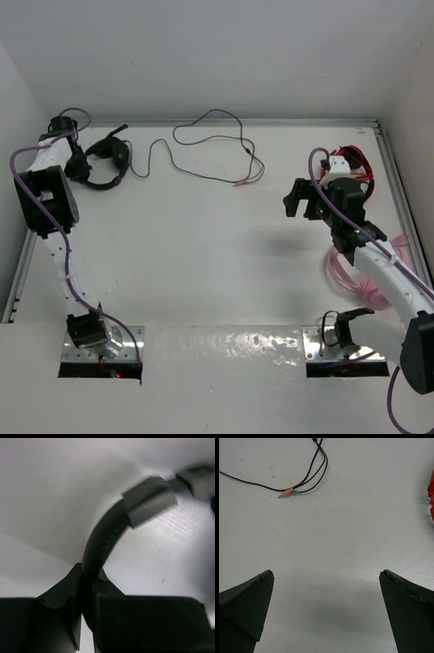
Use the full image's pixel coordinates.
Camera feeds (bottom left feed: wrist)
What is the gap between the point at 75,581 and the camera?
0.328ft

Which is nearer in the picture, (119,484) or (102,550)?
(102,550)

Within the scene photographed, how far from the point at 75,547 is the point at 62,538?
0.014 metres

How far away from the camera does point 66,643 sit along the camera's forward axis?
70mm

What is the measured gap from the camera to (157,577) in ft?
0.539

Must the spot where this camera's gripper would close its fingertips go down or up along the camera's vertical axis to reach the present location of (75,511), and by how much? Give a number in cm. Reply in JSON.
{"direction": "up", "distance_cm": 4.6}

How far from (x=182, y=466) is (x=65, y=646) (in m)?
0.132

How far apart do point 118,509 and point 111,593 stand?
0.146ft

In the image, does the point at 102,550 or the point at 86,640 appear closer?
the point at 102,550

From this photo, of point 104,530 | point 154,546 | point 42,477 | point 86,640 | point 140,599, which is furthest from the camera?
point 86,640

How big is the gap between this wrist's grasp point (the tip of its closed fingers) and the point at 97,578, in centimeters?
4.3

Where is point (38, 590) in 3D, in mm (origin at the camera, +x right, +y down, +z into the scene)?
(-69, 45, 171)

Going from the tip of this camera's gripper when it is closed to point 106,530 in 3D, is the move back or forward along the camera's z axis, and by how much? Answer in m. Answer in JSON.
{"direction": "back", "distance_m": 0.052}

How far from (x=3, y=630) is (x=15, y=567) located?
0.486ft

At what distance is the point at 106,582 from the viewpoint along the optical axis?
0.099m

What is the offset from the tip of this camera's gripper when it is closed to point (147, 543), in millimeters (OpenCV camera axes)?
(50, -20, 2)

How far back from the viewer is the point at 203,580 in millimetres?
166

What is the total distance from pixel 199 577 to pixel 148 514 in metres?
0.109

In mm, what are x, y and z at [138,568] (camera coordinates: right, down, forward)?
(28, 21, 160)

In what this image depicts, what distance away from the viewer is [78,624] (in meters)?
0.102

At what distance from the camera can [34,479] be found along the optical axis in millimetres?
128

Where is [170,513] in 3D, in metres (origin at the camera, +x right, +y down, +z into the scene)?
(0.049, -0.025, 0.140)

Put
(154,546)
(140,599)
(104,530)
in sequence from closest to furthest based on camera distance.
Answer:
(140,599), (104,530), (154,546)

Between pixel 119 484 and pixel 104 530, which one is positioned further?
pixel 119 484

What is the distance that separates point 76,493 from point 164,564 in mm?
97

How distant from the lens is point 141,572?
0.162m

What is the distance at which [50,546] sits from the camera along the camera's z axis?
15.1 cm
